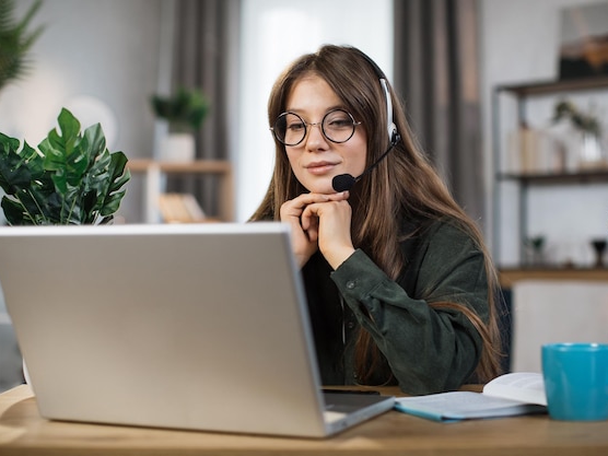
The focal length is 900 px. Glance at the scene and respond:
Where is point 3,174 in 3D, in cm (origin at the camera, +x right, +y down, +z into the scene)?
(-42, -8, 127)

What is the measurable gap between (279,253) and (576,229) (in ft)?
12.8

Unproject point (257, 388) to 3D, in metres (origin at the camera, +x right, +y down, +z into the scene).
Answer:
(-0.05, 0.17, 0.95)

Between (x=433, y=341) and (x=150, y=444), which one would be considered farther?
(x=433, y=341)

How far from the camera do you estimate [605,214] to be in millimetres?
4450

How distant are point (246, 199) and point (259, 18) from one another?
41.5 inches

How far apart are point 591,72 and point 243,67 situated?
76.4 inches

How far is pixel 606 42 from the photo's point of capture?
175 inches

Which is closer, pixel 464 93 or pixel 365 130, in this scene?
pixel 365 130

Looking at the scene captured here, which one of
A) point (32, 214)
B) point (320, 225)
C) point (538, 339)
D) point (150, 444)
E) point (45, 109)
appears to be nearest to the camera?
point (150, 444)

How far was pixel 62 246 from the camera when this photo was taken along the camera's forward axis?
39.0 inches

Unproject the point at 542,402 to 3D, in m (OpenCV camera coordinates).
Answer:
(0.30, 0.22, 1.12)

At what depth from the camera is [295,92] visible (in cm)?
180

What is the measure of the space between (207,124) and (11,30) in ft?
3.84

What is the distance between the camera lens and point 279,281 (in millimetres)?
891

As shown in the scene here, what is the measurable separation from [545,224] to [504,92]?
73 cm

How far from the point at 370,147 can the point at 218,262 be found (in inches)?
35.7

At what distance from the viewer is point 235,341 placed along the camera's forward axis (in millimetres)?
944

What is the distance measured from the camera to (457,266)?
1.59m

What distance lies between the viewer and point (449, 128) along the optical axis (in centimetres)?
475

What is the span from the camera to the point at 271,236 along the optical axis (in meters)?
0.88

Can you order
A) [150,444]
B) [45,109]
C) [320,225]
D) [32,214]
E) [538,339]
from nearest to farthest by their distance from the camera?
[150,444] < [32,214] < [320,225] < [538,339] < [45,109]

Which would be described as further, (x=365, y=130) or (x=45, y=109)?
(x=45, y=109)
